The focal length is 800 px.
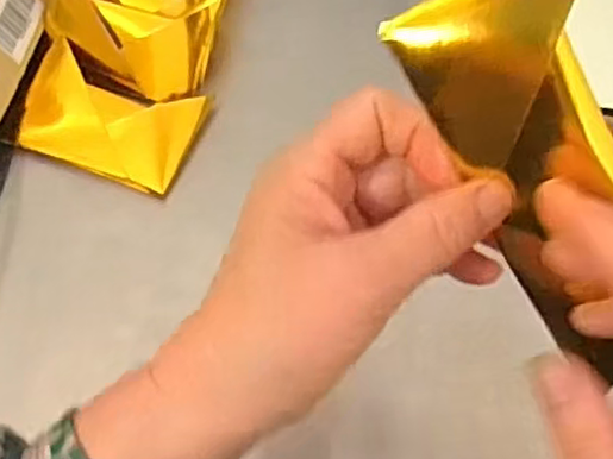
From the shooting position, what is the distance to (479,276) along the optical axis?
0.297m

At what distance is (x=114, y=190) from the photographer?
1.449 feet

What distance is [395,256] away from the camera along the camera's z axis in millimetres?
252

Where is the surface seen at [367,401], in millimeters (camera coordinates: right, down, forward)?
(36, 101, 500)

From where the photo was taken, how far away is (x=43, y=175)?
448 mm

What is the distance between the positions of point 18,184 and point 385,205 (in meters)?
0.246

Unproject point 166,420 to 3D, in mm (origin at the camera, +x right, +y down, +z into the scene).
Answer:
(-45, 59, 259)

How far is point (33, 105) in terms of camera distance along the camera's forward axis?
46.3 cm

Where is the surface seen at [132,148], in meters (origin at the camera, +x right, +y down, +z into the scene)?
(-0.099, -0.047, 0.450)

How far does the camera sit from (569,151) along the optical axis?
0.268 meters

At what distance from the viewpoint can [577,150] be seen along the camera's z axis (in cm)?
26.7

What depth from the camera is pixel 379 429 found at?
0.500 meters

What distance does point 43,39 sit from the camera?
47.6cm
